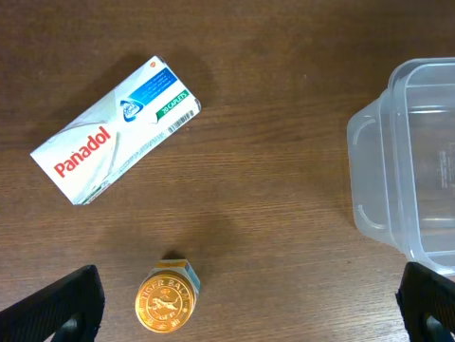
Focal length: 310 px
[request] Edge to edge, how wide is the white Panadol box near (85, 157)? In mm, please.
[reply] roughly 51 mm
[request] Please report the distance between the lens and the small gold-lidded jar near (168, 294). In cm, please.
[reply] roughly 20.4 cm
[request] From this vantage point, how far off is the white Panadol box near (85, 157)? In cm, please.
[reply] roughly 22.6 cm
